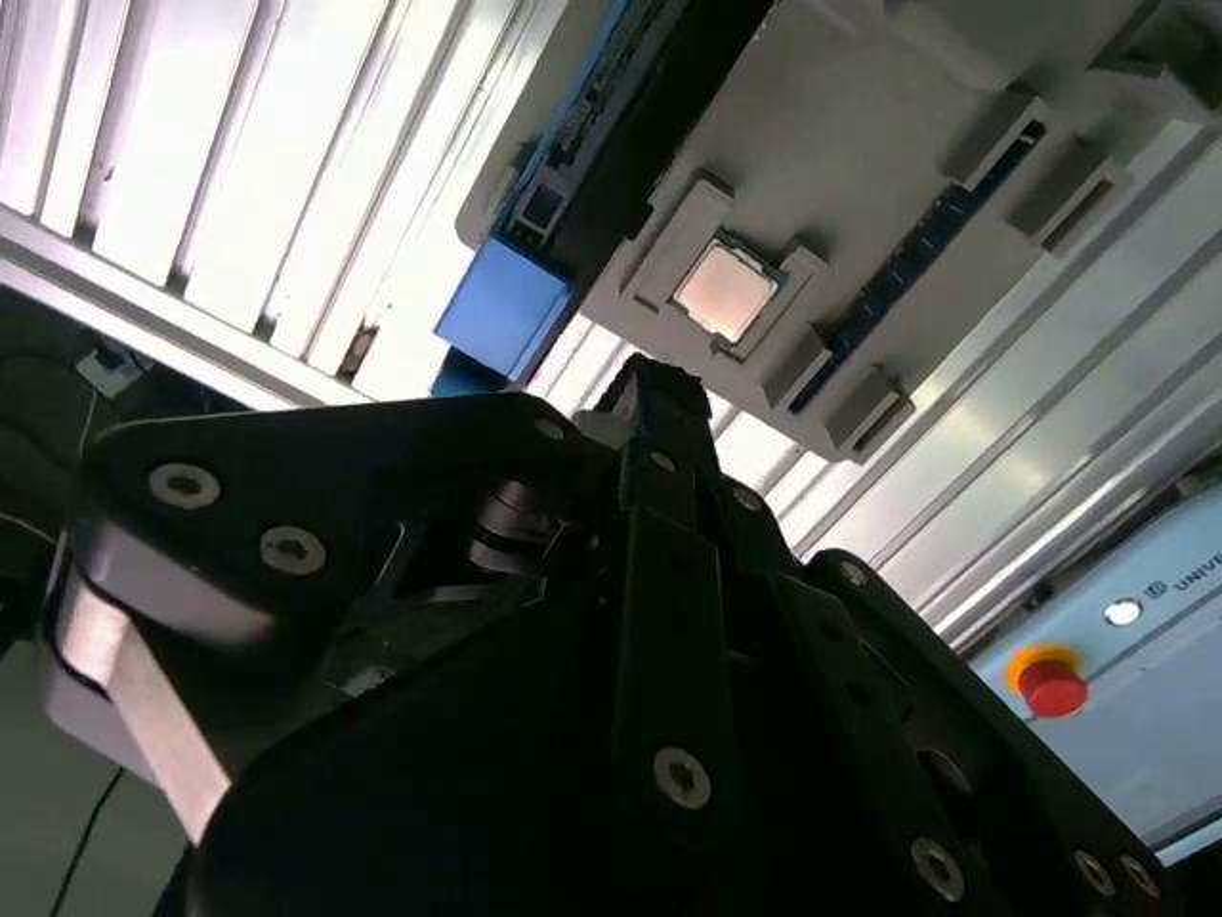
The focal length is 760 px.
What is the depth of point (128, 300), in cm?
33.3
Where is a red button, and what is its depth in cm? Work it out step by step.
Location: (1054, 692)
Opposite edges: (1031, 665), (1073, 712)
Size in pixels = sqrt((1073 - 1031)**2 + (712 - 665)**2) = 63 px
Actual size ~ 3.0 cm
Distance = focal length * actual size / size in pixels = 760 * 3.0 / 63 = 36.2 cm
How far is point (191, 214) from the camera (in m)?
0.314
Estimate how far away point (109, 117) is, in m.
0.296
